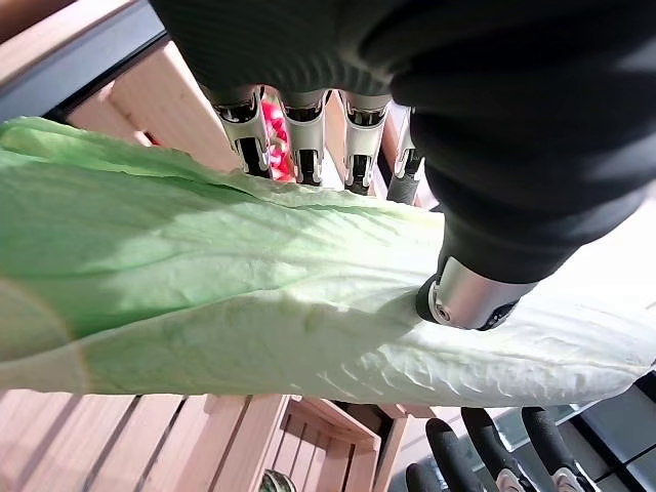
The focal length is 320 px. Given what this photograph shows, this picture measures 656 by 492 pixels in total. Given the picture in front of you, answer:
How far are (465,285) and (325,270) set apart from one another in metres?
0.049

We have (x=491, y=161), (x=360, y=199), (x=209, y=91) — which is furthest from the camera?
(x=360, y=199)

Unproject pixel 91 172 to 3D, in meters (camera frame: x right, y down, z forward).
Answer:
(-0.079, -0.030, 0.105)

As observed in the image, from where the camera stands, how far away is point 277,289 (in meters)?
0.105

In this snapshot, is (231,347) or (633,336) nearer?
(231,347)

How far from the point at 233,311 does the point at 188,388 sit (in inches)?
1.39

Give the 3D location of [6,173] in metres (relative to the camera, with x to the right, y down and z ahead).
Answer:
(-0.103, -0.029, 0.100)

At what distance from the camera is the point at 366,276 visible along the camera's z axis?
0.115m

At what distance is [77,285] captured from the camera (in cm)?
9.4

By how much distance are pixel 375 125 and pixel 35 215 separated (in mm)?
119

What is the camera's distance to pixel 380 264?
0.385 feet

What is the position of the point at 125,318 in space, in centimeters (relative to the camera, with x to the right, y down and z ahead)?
(-6.3, 1.6, 9.7)

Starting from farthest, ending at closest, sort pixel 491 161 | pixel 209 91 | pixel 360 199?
pixel 360 199 → pixel 209 91 → pixel 491 161

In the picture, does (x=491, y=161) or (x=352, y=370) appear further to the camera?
(x=352, y=370)

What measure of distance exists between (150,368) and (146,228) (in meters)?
0.044

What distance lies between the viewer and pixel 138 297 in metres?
0.097

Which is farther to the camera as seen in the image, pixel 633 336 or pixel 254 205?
pixel 633 336

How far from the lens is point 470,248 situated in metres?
0.068

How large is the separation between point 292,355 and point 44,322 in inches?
2.85

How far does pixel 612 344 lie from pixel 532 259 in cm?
14.1

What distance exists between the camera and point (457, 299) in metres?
0.085

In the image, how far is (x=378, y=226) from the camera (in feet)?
0.418

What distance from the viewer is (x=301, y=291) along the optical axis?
10.6 cm
